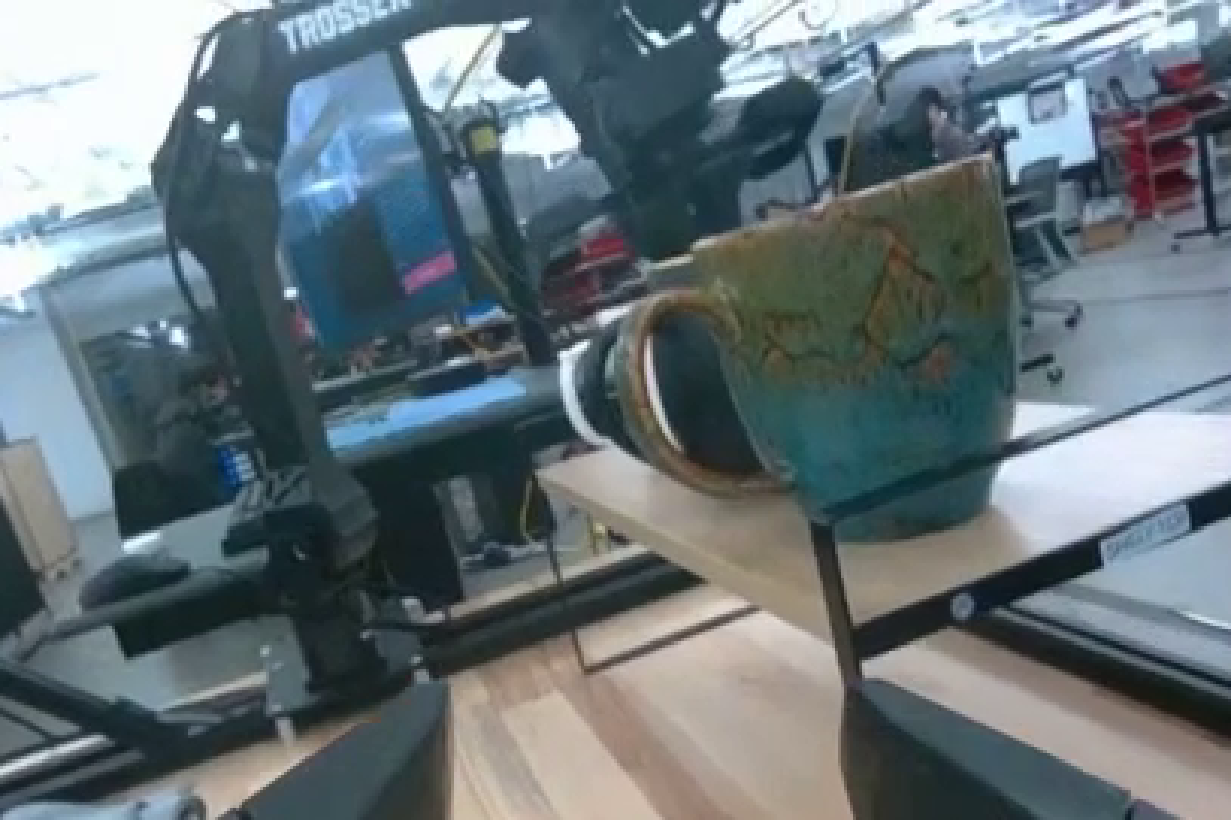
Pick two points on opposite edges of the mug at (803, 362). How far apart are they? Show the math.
Real size ≈ 12.8 cm
Edges: (623, 419), (1016, 295)
Apparent size = √((1016 - 623)² + (419 - 295)²) = 412 px
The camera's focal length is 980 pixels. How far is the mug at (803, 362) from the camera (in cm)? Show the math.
Distance = focal length · real size / apparent size = 980 · 12.8 / 412 = 30.4 cm
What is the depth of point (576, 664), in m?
0.72
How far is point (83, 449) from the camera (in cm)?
421.0
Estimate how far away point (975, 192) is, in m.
0.29
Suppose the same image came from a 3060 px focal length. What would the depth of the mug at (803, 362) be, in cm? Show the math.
Distance = focal length · real size / apparent size = 3060 · 12.8 / 412 = 95.1 cm
